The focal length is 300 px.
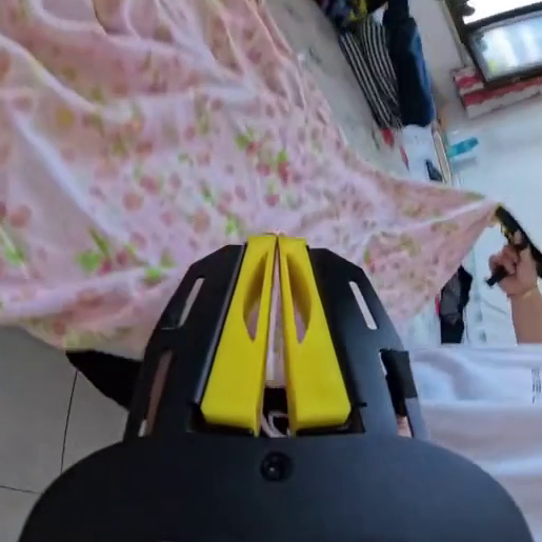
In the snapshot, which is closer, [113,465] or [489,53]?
[113,465]

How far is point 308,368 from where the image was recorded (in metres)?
0.074

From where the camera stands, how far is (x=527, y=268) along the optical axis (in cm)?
43.9

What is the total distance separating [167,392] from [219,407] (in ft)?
0.044

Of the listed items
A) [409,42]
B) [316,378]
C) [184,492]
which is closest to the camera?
[184,492]

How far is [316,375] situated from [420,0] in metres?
2.317

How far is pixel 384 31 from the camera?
525 mm

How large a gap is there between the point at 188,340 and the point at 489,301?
6.352 ft

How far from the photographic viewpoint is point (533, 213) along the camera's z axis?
137.2 centimetres

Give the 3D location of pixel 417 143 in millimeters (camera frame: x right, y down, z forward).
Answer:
(611, -521, 1066)

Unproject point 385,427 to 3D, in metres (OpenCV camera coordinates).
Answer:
(0.026, 0.037, 0.061)

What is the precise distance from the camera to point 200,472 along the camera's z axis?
50mm

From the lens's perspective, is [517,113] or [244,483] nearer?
[244,483]

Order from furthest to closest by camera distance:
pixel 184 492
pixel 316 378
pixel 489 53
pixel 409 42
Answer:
pixel 489 53 → pixel 409 42 → pixel 316 378 → pixel 184 492

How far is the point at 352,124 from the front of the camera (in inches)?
21.25

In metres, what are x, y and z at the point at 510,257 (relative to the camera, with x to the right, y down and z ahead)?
(0.463, -0.015, 0.458)

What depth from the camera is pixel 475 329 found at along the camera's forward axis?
1.404 meters

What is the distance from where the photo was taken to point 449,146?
5.913 feet

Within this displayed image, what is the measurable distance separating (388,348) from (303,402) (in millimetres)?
29

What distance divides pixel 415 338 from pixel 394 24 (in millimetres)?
745

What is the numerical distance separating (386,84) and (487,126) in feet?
5.922

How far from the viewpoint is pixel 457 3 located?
4.334ft

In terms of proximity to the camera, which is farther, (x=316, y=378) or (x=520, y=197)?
(x=520, y=197)
